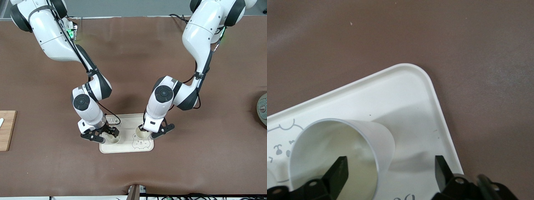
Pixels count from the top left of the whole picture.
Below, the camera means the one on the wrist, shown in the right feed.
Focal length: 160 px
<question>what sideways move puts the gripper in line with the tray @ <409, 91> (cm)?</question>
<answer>right: 2.0 centimetres</answer>
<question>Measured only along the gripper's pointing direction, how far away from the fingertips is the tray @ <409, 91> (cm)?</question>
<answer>3.6 centimetres</answer>
